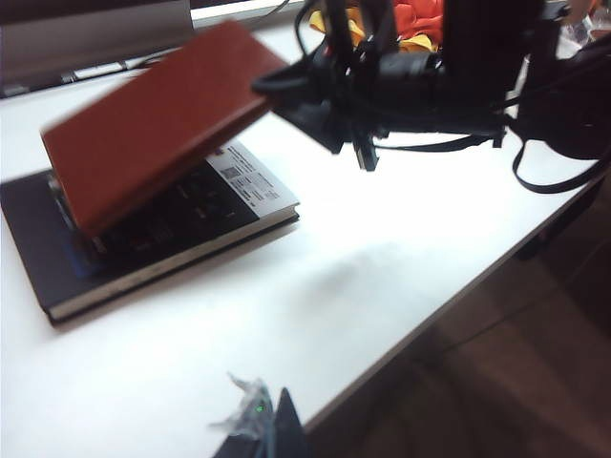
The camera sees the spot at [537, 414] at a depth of 1.118 meters.
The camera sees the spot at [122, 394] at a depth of 0.313 meters.
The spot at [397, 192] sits 0.512 meters from the camera.
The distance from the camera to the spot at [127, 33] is 0.706 meters.
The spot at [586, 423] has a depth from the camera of 1.113 meters.
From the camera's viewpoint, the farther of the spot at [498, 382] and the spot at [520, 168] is the spot at [498, 382].
